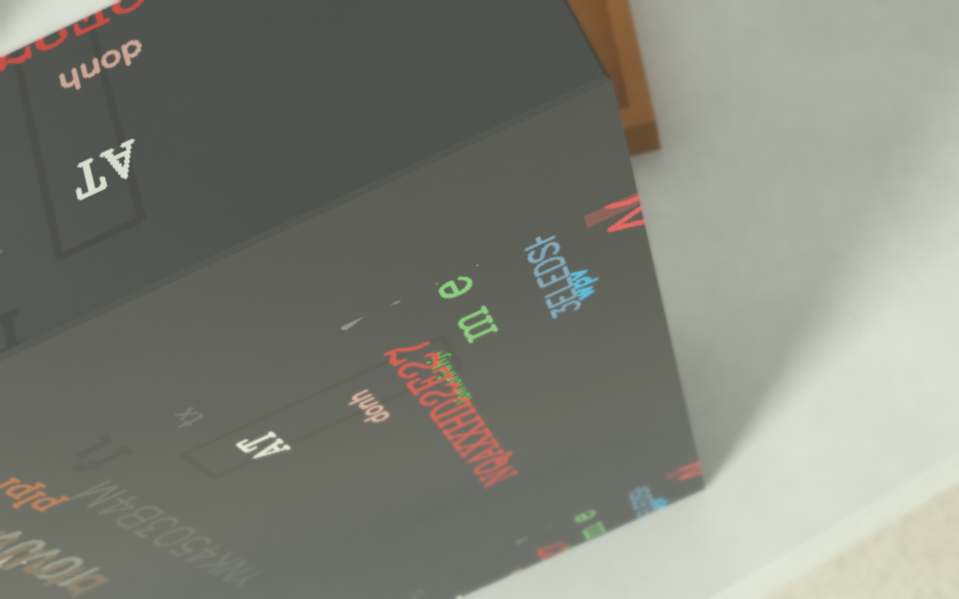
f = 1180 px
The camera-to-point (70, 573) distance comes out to 0.25 m.
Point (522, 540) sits 0.33 m from the camera.
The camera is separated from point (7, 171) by 0.19 m.
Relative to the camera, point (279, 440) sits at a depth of 0.23 m.
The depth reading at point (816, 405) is 0.35 m.
